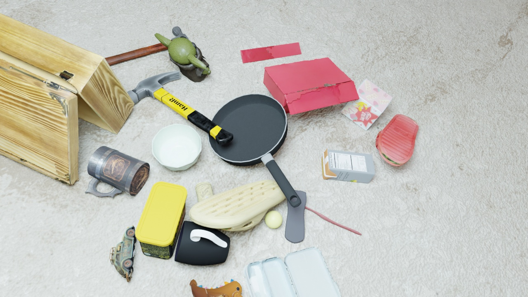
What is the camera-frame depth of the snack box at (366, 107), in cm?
107.4
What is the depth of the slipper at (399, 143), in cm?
104.4
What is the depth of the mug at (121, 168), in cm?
84.5
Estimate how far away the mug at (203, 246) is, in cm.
76.5
